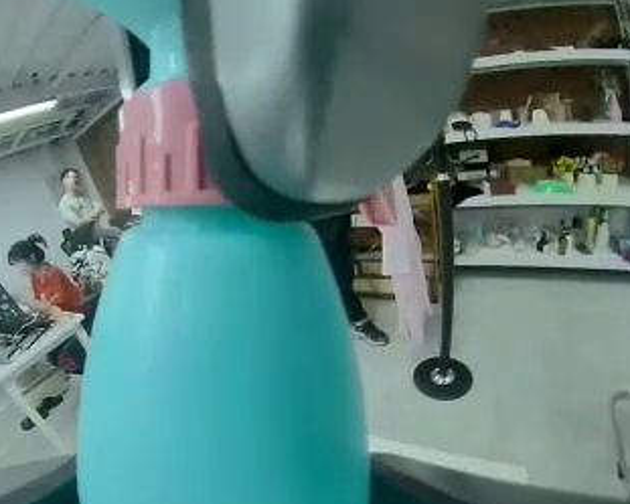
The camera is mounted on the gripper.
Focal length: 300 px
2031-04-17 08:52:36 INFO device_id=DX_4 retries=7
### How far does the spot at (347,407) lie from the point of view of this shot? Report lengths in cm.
6 cm

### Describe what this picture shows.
A turquoise bottle with a pink collar fills the foreground, partly covered by a grey object, in a room with people on the left and stocked white shelves on the right.

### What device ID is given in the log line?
The device ID is DX_4.

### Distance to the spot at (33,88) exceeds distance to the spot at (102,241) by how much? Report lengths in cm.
40 cm

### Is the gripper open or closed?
Open, around the bottle

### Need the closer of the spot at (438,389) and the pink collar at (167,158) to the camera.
the pink collar at (167,158)

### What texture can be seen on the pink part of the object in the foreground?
It has raised vertical ridges.

